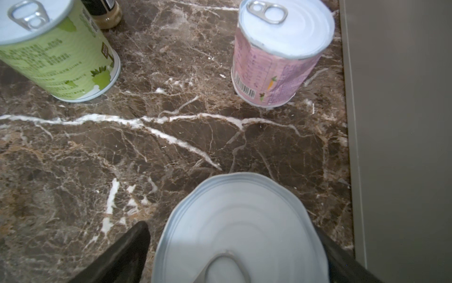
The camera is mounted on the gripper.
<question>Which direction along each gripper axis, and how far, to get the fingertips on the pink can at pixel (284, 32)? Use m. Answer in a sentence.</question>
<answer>In the end effector's own frame, reaching the pink can at pixel (284, 32) takes a move of 0.048 metres to the right, 0.103 metres up and 0.078 metres forward.</answer>
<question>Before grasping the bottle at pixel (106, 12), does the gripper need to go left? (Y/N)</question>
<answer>Y.</answer>
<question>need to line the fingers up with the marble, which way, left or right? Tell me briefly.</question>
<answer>Left, that's it.</answer>
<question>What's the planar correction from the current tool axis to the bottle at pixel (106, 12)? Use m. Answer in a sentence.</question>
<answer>To line the gripper up with the bottle at pixel (106, 12) in its own frame, it should move 0.130 metres to the left and 0.130 metres up.</answer>
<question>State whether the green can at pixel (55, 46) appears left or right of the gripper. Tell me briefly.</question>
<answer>left</answer>
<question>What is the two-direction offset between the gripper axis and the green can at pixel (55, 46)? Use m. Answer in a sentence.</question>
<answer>The gripper should go 0.121 metres to the left and 0.094 metres up.</answer>
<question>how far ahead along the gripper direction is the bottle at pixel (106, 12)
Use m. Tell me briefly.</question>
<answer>Approximately 0.160 metres.</answer>
